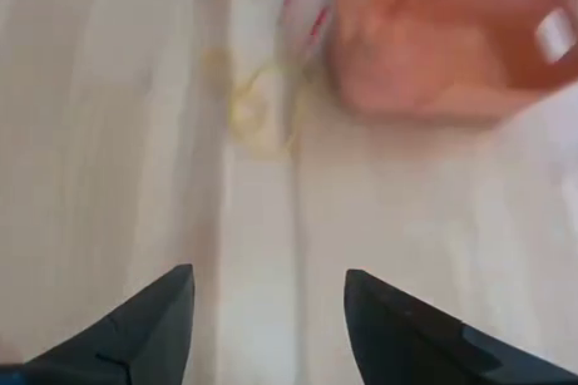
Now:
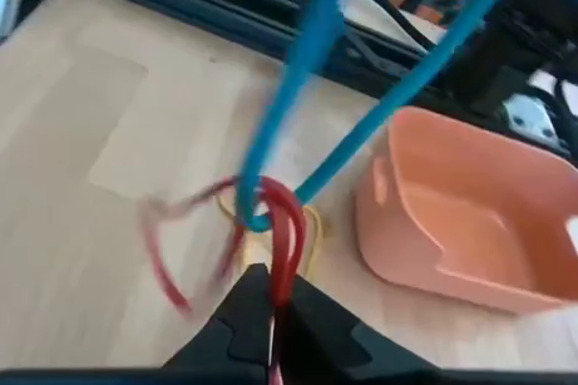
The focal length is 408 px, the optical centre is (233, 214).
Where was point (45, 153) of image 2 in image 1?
[32, 55]
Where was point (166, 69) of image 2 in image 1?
out of view
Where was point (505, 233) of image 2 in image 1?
[485, 47]
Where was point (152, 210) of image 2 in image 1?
[142, 85]
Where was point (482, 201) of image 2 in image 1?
[459, 19]
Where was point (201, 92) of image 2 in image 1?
out of view
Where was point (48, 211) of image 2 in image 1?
[51, 106]
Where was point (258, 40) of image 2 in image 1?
out of view
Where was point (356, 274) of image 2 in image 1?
[341, 110]
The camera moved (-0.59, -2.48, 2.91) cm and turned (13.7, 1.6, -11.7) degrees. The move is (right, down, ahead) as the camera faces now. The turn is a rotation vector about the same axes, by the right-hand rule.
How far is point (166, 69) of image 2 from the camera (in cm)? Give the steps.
Same point in image 1: out of view, so can't triangulate
Estimated depth ≈ 29.6 cm
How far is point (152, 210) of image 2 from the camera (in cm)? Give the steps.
Same point in image 1: (142, 85)
Lens distortion: small
With the camera's turn undone = (142, 85) rotated by (-13.7, -1.6, 11.7) degrees = (152, 170)
Shift in y = 170 − 210 = -40 px
Pixels from centre = 170 − 214 = -44 px
Depth = (focal length × move down − pixels from centre × move ahead) ÷ shift = (408 × (-2.48) − (-44) × 2.91) ÷ (-40) = (-1011.84 − (-128.04)) ÷ (-40) = -883.8 ÷ (-40) = 22.1 cm
